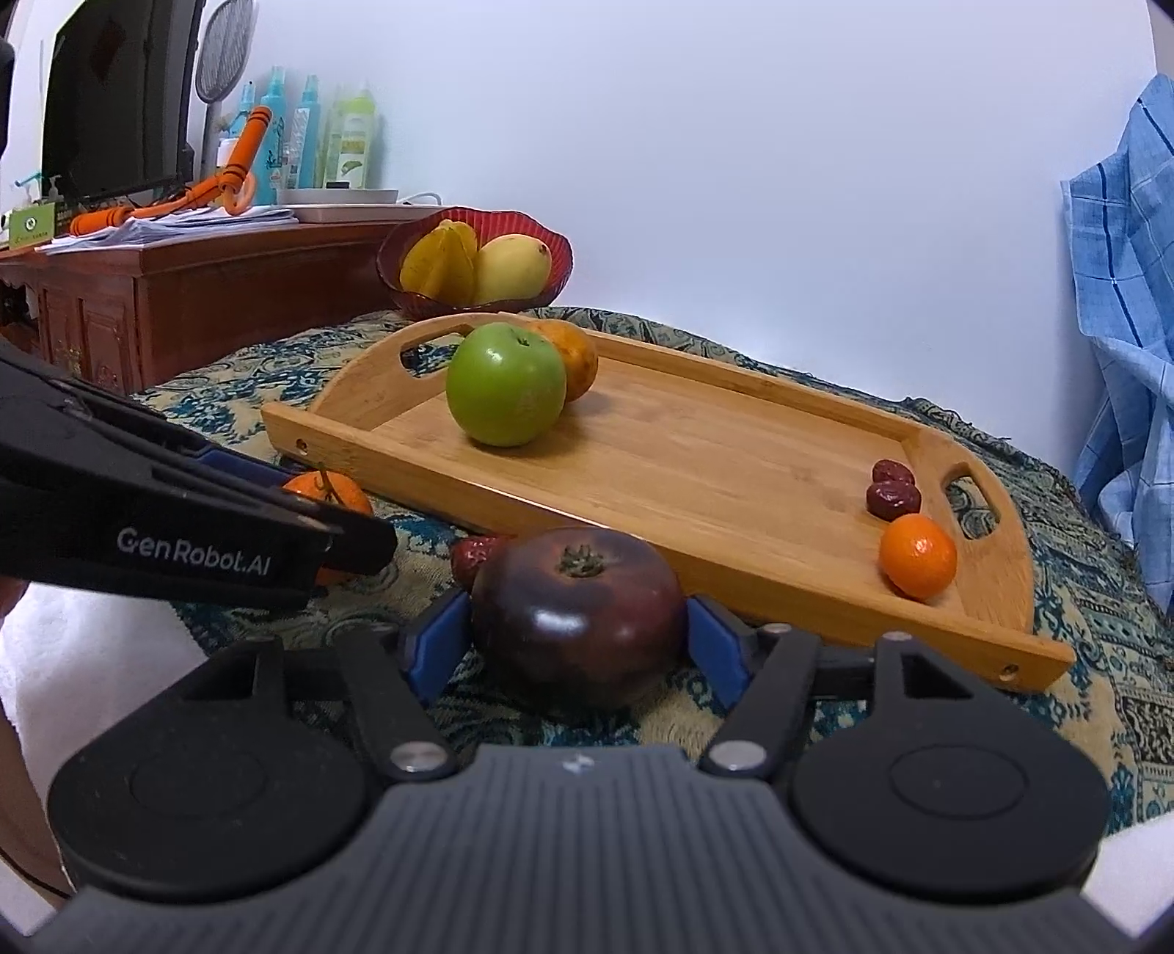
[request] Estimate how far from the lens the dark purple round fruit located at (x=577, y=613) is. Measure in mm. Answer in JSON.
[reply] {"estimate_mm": 126}
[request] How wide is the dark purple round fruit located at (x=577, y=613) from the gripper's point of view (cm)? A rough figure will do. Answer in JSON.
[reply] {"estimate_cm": 5}
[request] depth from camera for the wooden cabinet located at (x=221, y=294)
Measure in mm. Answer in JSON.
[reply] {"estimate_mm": 431}
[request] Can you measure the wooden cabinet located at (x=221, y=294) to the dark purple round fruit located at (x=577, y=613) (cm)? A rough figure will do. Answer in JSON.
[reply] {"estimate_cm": 51}
